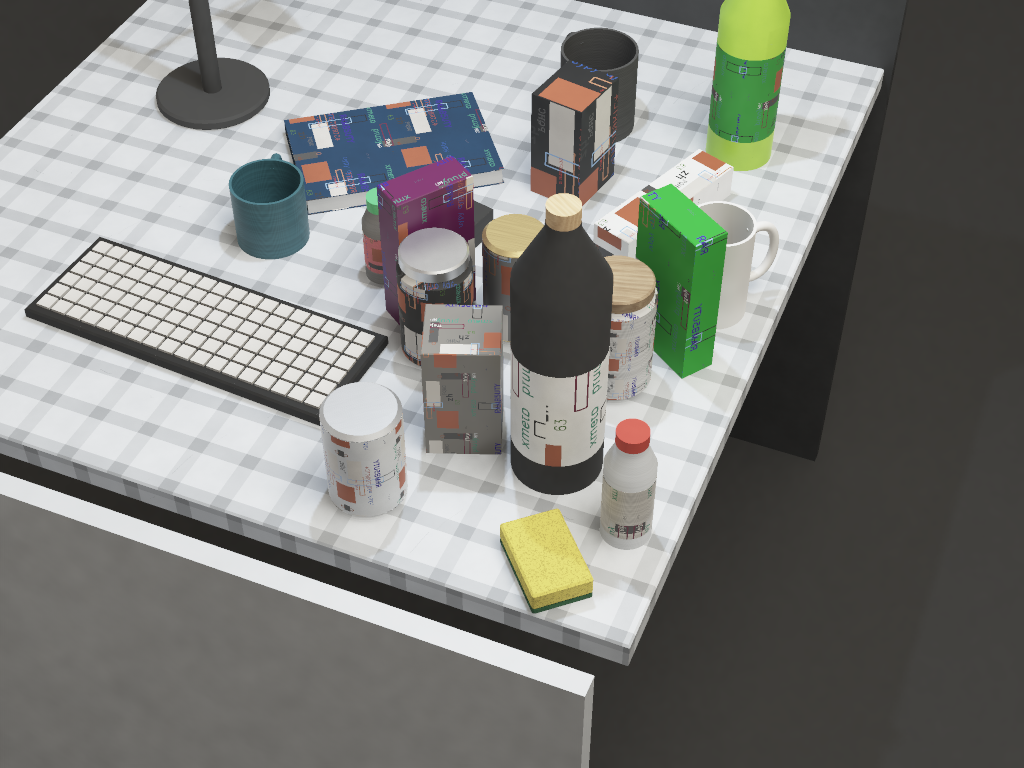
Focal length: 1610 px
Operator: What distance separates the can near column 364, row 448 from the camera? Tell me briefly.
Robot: Approximately 4.6ft.
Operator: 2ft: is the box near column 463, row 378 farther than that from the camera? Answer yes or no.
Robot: Yes.
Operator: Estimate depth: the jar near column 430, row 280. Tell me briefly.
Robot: 5.0ft, roughly.
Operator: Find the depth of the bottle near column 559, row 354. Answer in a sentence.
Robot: I'd estimate 4.5ft.
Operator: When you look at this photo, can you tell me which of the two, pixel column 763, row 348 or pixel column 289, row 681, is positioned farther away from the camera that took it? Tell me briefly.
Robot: Farther: pixel column 763, row 348
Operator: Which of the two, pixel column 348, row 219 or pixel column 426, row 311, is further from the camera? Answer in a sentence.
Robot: Pixel column 348, row 219 is further.
